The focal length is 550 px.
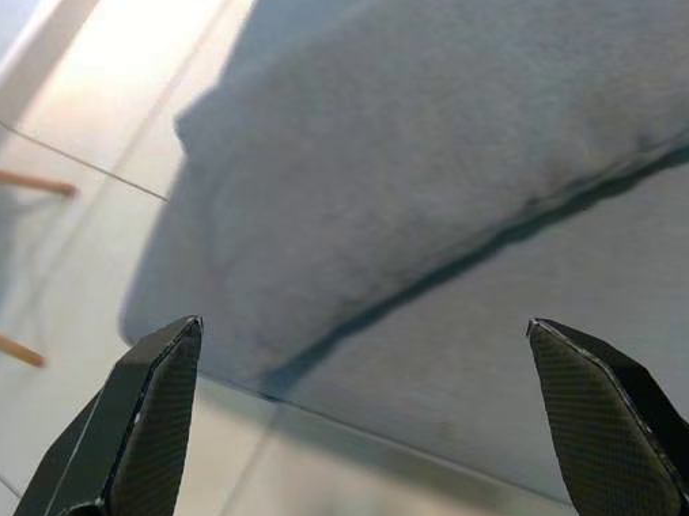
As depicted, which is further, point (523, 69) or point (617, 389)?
point (523, 69)

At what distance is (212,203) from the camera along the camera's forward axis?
0.404 meters

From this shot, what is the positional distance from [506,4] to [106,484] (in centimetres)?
37.7

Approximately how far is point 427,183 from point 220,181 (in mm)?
155

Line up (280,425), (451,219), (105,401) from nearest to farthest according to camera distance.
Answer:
(105,401) → (451,219) → (280,425)

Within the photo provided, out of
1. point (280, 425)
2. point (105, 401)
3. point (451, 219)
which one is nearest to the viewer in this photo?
point (105, 401)

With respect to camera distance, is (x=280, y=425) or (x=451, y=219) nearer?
(x=451, y=219)

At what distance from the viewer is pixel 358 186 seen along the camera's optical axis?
1.126ft

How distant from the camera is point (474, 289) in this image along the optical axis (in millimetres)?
407

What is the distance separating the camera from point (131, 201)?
1.076 meters

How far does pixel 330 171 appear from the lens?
0.352m

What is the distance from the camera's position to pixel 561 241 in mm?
396

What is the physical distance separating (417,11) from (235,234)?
0.197m

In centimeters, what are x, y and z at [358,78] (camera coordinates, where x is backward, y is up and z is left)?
(-37.3, 12.1, -0.8)

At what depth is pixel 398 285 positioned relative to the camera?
35.3cm

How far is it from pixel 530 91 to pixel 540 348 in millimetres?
259

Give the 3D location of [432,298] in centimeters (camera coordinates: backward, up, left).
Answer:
(-41.6, -3.0, -6.5)

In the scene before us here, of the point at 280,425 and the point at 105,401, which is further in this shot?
the point at 280,425

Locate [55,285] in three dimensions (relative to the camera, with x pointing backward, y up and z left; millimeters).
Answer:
(-1052, -54, 564)

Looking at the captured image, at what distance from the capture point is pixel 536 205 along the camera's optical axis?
33.4 cm

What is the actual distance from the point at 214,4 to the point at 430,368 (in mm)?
1100

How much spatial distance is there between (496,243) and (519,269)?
2.5cm

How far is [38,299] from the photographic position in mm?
1051
